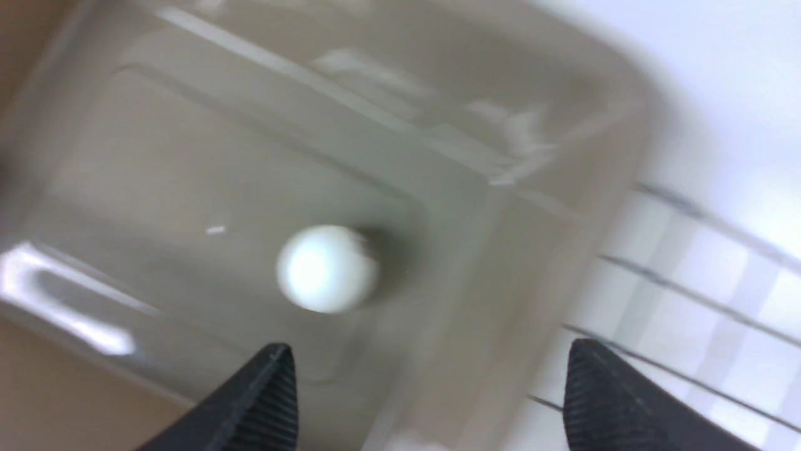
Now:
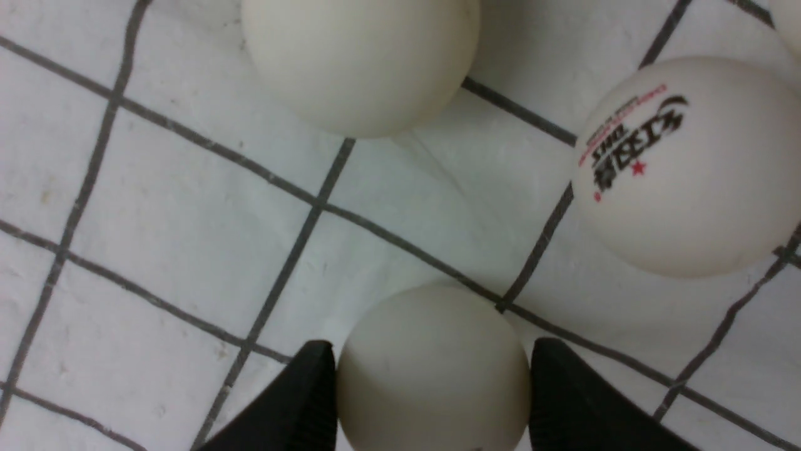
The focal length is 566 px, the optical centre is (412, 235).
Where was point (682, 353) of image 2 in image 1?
out of view
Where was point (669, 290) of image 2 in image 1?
out of view
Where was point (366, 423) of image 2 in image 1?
out of view
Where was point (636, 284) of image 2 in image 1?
out of view
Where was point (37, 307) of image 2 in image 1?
out of view
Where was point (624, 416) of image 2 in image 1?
on the gripper
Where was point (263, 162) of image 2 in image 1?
out of view
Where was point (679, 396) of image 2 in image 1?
out of view
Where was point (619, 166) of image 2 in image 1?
out of view
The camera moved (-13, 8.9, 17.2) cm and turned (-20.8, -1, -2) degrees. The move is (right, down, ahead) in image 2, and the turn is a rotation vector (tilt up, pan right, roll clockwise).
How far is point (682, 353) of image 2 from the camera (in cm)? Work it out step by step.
Same point in image 1: out of view, so can't triangulate
Depth by eye: about 13.6 cm
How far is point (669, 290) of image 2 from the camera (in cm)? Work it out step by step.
Same point in image 1: out of view, so can't triangulate
Depth by eye: about 13.2 cm
